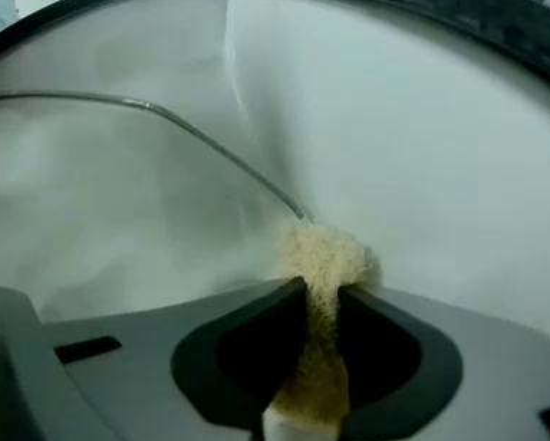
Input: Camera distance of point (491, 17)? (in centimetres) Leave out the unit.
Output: 2.0
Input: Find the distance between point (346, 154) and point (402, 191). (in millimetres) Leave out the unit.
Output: 33
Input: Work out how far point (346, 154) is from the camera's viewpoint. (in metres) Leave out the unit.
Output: 0.094
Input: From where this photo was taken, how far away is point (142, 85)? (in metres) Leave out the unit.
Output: 0.153
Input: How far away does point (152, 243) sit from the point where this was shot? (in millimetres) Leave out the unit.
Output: 148
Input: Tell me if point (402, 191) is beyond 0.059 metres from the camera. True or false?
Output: True
